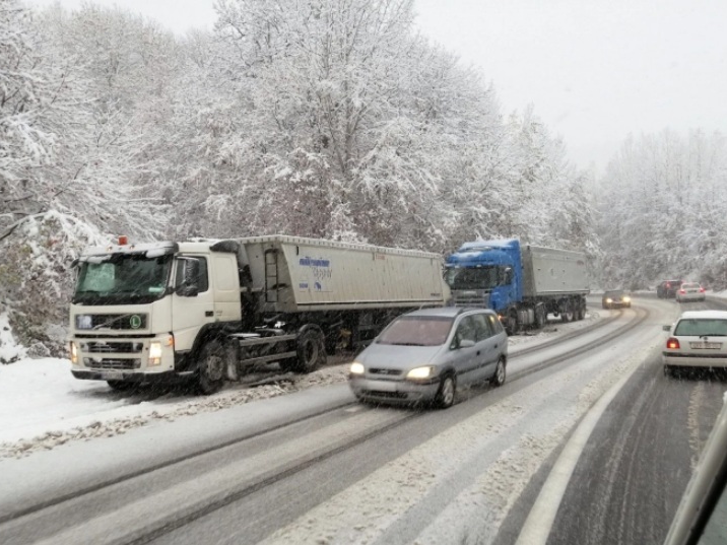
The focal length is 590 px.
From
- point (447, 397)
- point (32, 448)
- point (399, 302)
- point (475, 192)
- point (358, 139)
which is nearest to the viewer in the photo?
point (32, 448)

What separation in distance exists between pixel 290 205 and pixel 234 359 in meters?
11.1

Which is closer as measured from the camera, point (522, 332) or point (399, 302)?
point (399, 302)

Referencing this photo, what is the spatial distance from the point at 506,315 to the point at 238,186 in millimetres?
11814

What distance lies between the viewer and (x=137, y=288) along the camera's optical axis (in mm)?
10458

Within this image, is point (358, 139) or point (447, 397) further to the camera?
point (358, 139)

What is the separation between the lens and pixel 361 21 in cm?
2315

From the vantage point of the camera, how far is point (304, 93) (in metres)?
22.1

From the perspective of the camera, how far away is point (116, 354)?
402 inches

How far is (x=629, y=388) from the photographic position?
10986mm

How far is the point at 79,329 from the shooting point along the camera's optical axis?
10570mm

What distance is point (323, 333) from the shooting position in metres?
15.3

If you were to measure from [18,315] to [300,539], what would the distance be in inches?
536

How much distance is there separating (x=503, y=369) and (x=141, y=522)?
8.36 m

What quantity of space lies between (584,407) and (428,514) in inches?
206

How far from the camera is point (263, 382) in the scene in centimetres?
1246

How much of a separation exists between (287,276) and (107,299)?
4186 mm

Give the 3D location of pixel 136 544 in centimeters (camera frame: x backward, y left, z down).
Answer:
(-437, 169, 203)

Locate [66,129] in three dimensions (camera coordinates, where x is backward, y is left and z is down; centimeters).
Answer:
(-1820, 924, -446)

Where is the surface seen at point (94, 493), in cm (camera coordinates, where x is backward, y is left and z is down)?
(-555, 255, 210)

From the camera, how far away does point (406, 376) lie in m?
9.13

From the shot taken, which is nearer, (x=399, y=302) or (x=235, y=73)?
(x=399, y=302)

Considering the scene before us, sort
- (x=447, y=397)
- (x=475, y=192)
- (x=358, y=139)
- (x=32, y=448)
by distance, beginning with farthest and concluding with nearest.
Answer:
(x=475, y=192), (x=358, y=139), (x=447, y=397), (x=32, y=448)
